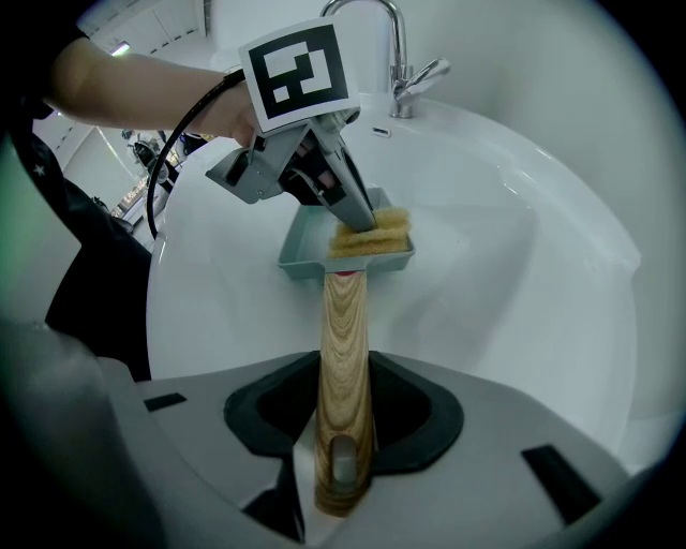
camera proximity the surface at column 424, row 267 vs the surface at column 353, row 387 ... the surface at column 353, row 387
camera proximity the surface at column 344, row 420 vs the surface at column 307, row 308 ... the surface at column 344, row 420
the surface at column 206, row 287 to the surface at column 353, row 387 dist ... 0.25 meters
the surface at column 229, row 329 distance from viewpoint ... 0.18 meters
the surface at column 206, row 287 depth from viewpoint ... 0.20 meters
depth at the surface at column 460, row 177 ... 0.19 meters
